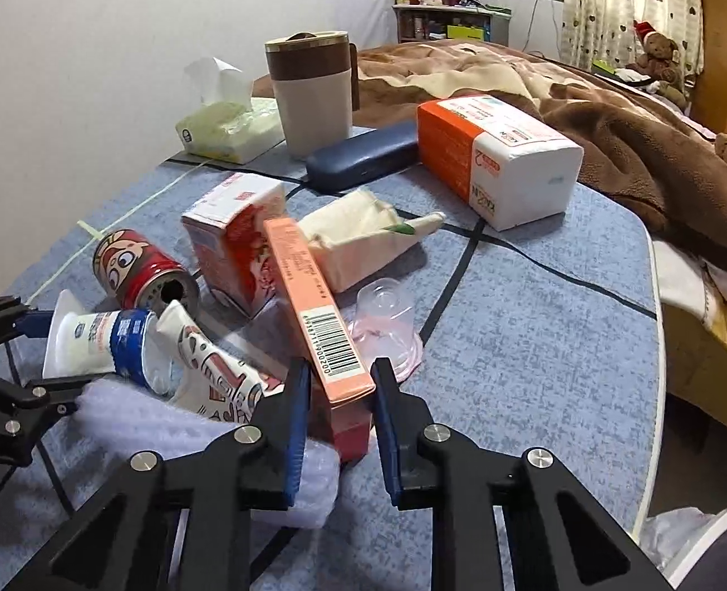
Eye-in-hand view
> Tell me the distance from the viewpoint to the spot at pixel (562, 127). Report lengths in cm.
The distance between the lens and the spot at pixel (562, 127) is 50.6 centimetres.
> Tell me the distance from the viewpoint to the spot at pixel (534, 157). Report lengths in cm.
The distance between the lens and the spot at pixel (534, 157) is 20.7 centimetres.
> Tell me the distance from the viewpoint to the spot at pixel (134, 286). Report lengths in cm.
The distance between the lens and the spot at pixel (134, 286) is 16.6 centimetres.
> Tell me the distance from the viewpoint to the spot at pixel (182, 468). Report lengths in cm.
The distance between the lens and the spot at pixel (182, 468) is 6.4 centimetres.
